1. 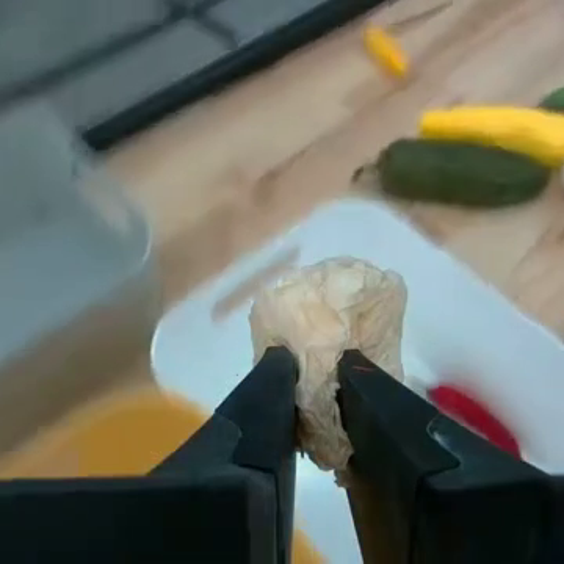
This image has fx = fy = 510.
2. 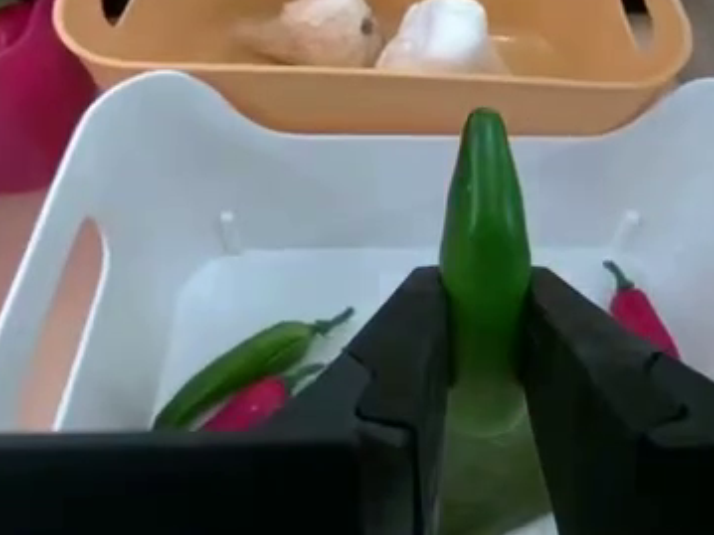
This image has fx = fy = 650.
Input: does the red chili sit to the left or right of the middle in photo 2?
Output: left
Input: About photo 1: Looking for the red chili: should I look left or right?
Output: right
